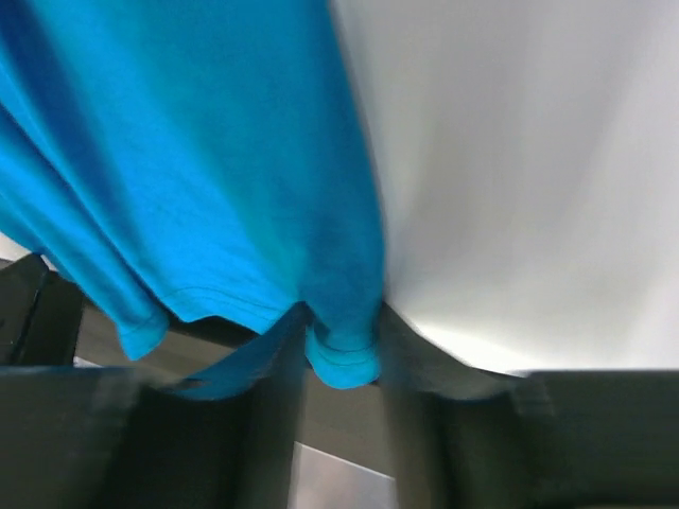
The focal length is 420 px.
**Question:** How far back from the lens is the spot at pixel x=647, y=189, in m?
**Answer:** 0.096 m

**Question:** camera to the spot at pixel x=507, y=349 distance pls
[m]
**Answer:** 0.160 m

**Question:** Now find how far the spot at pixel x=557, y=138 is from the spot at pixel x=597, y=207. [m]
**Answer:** 0.022 m

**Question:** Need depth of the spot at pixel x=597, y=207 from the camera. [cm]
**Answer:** 10.4 cm

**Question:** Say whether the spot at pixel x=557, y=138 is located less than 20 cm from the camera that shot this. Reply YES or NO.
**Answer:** YES

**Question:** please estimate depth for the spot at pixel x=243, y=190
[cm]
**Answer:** 15.5 cm

